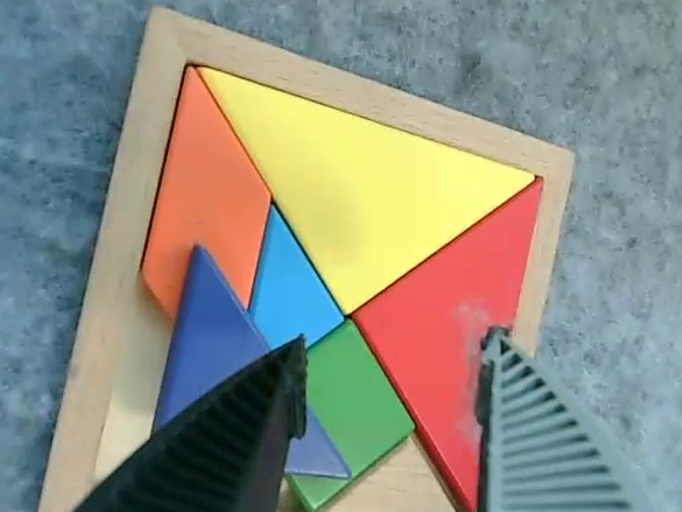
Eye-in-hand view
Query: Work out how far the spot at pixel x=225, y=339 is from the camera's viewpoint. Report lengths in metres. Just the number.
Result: 0.139
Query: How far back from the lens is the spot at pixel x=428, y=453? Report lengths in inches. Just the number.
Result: 6.5
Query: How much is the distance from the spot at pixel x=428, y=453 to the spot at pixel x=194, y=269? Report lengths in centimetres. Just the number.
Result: 8.0
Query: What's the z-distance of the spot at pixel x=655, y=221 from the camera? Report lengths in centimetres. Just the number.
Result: 20.6
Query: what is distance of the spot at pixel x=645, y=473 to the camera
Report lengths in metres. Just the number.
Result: 0.207
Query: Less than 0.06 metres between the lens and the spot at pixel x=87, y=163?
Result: nope
